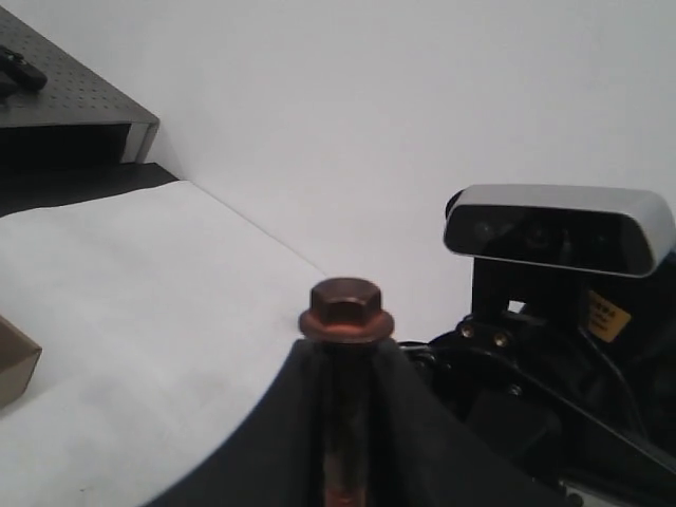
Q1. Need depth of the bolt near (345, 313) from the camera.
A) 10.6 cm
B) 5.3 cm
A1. A

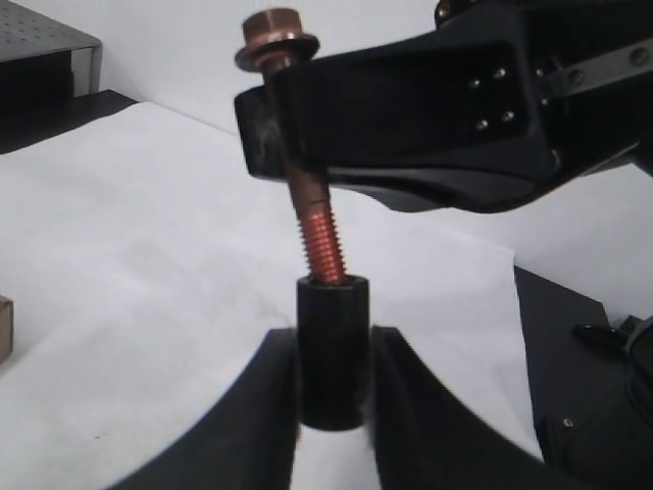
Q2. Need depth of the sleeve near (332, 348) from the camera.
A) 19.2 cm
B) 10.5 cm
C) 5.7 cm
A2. B

